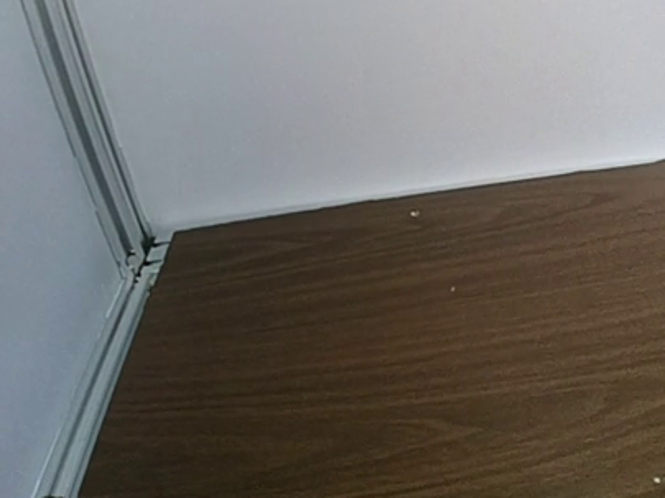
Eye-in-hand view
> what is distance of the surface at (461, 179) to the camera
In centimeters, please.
About 45.8 centimeters.
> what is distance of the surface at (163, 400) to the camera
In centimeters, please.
About 29.6 centimeters.
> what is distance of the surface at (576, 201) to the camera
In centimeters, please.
About 40.1 centimeters.
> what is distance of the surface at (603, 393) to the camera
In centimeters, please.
About 24.9 centimeters.
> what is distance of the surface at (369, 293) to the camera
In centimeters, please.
About 35.0 centimeters.
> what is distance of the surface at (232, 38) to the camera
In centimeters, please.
About 40.9 centimeters.
